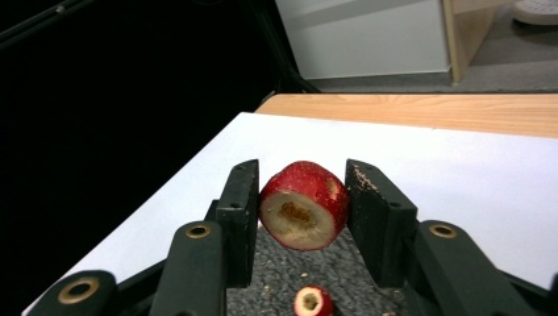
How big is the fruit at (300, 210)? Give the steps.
Actual size ≈ 2.9 cm
Endpoints: (274, 237), (335, 175)
Size in the image = √((335 − 274)² + (237 − 175)²) = 87 px
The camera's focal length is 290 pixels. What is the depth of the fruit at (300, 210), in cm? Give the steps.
Distance = focal length × actual size ÷ size in the image = 290 × 2.9 ÷ 87 = 9.7 cm
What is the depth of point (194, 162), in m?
0.57
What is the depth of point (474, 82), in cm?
124.9
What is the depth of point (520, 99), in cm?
31.8
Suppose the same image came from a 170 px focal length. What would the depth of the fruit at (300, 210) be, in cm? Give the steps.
Distance = focal length × actual size ÷ size in the image = 170 × 2.9 ÷ 87 = 5.7 cm
